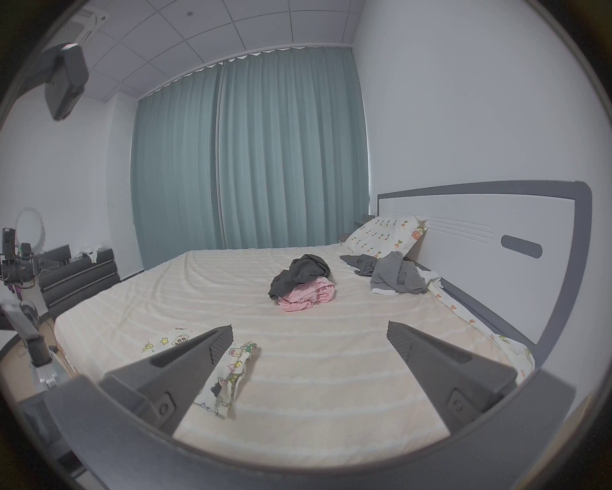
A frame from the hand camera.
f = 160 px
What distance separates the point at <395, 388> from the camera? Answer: roughly 25.7 cm
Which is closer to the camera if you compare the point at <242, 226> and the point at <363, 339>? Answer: the point at <363, 339>
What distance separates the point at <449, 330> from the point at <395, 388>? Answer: roughly 27.6 cm
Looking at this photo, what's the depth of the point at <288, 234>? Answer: roughly 183.9 cm
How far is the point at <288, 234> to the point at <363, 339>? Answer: roughly 151.3 cm
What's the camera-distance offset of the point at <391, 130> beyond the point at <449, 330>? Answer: roughly 65.8 cm
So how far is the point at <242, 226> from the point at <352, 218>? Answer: roughly 127.4 cm
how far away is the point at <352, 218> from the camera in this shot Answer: roughly 186.3 cm
